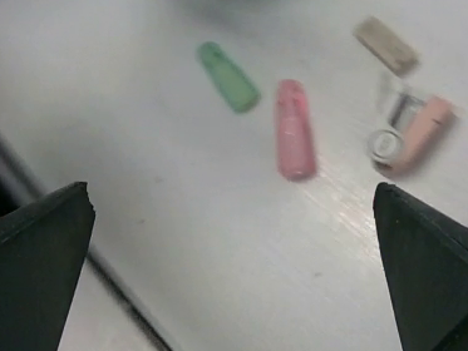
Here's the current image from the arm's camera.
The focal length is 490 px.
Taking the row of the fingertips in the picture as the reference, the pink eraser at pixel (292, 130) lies above it.
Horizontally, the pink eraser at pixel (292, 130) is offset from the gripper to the right.
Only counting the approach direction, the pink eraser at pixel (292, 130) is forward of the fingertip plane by 172 millimetres.
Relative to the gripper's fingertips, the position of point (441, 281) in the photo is lower.
